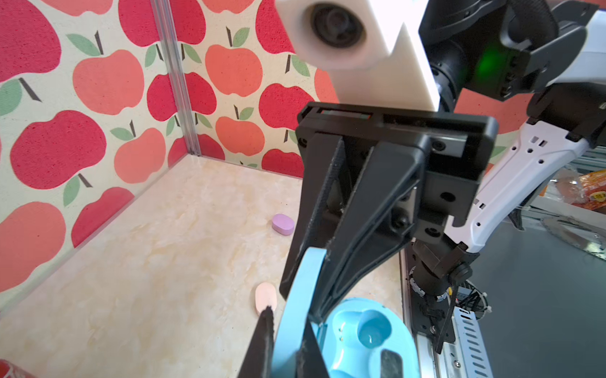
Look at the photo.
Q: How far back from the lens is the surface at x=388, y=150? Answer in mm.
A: It's 114 millimeters away.
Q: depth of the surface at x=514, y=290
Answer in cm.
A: Estimated at 54.0 centimeters.
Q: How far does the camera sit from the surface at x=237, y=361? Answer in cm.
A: Estimated at 39.4 centimeters.
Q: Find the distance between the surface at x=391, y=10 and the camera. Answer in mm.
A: Depth: 79 millimeters.
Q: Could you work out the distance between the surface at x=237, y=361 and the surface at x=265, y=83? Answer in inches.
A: I'd say 24.7 inches.
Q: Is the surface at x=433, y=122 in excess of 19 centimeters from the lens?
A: no
